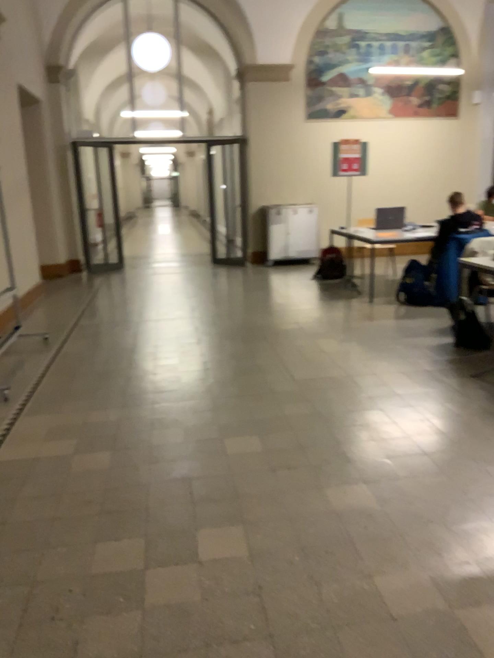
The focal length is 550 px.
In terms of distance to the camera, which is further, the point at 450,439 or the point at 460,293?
the point at 460,293

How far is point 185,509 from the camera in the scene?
2.38m

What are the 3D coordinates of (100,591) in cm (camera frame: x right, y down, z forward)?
(-51, 94, 191)

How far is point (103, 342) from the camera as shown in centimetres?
485

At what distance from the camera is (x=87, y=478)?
2.66 metres

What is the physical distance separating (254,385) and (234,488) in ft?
4.32

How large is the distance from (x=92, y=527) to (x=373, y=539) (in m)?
1.13

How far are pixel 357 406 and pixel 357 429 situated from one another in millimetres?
327

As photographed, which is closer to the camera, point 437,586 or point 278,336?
point 437,586

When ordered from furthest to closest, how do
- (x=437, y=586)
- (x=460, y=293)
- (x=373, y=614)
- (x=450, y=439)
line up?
(x=460, y=293), (x=450, y=439), (x=437, y=586), (x=373, y=614)

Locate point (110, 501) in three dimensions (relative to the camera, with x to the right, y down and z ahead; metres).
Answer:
(-0.60, 0.80, 2.45)

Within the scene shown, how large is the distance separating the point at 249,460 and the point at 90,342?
101 inches

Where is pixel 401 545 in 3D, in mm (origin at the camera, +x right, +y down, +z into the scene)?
(596, 857, 2115)

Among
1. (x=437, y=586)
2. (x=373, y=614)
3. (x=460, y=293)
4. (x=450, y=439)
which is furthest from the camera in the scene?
(x=460, y=293)

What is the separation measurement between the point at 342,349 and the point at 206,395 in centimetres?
139

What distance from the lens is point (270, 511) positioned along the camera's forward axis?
2350 mm

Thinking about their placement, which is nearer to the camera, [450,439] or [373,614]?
[373,614]

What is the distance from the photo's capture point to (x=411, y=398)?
351cm

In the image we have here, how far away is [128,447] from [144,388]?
2.86ft

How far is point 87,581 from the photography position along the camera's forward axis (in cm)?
196

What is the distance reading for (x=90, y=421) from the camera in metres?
3.29

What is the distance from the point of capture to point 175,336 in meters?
4.95

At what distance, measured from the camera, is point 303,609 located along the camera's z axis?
1813mm
